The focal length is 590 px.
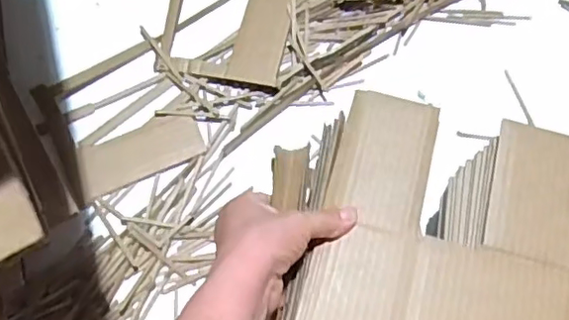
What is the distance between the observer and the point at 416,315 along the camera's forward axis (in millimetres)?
419

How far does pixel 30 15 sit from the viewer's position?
0.63m

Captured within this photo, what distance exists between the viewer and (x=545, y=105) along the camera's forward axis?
610mm

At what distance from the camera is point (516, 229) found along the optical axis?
1.474ft

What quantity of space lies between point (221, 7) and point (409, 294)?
1.220ft

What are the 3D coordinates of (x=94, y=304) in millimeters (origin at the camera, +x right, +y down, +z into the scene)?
(-165, 126, 511)

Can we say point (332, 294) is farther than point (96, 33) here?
No

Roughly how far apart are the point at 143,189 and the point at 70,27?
0.20m

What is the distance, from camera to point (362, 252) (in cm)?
44.0

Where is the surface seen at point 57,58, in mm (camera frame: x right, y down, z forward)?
(-234, -104, 617)

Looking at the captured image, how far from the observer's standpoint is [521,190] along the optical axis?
463 millimetres

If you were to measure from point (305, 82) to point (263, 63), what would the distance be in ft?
0.15

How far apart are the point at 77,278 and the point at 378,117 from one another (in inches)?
11.65

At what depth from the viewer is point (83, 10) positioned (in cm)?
64.0

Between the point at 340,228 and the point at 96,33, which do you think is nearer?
the point at 340,228

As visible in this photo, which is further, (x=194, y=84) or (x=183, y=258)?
(x=194, y=84)

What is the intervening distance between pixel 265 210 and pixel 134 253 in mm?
162

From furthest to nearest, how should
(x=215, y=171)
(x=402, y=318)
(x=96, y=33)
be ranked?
1. (x=96, y=33)
2. (x=215, y=171)
3. (x=402, y=318)

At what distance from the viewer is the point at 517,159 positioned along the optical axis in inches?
18.66

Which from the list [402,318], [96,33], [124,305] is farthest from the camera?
[96,33]

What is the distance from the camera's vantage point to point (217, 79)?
1.977 feet

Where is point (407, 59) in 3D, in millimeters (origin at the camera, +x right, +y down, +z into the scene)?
(129, -104, 625)

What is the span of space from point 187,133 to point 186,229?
0.10 metres
